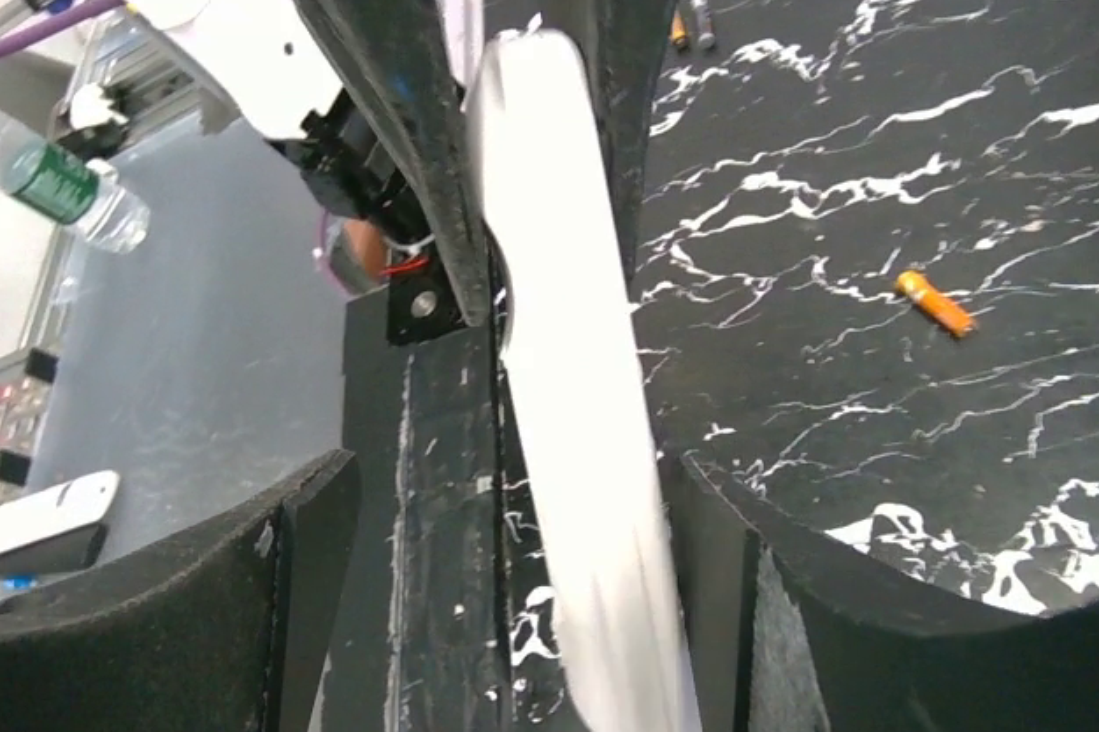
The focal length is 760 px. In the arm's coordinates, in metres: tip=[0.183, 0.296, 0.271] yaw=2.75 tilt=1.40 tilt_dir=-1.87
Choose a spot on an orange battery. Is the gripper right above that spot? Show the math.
Orange battery: at (912, 285)
Spot straight below the gripper: (776, 652)
Error right in the picture ≈ 0.096 m
Error up in the picture ≈ 0.166 m
Picture right, in the arm's axes = (cos(yaw), sin(yaw)) = (cos(2.75), sin(2.75)) = (-0.924, 0.382)
Picture up, in the arm's axes = (-sin(yaw), cos(yaw)) = (-0.382, -0.924)
Move = error right × picture right + error up × picture up = 0.096 × (-0.924, 0.382) + 0.166 × (-0.382, -0.924) = (-0.152, -0.117) m
Goal = tip + move = (0.183, 0.296) + (-0.152, -0.117) = (0.031, 0.179) m
Distance to move = √((-0.152)² + (-0.117)²) = 0.192 m
Lined up (within 0.02 m)? 0.192 ≥ 0.02, so no
